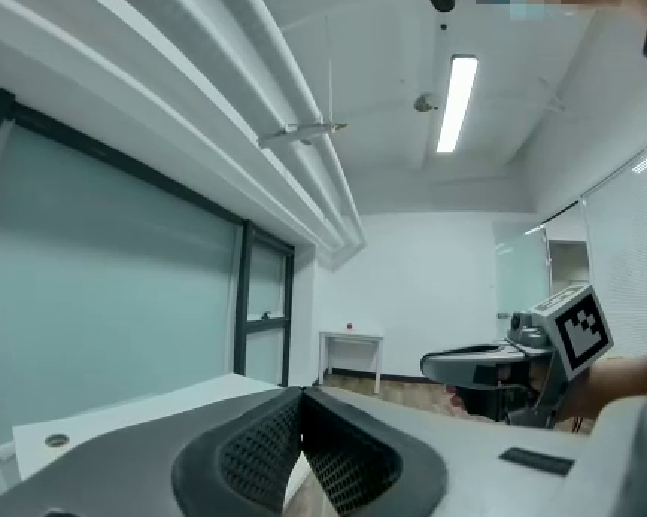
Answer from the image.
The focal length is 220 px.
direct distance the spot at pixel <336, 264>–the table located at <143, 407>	3.140 meters
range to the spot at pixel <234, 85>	0.796 meters
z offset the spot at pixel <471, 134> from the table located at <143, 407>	2.240 meters
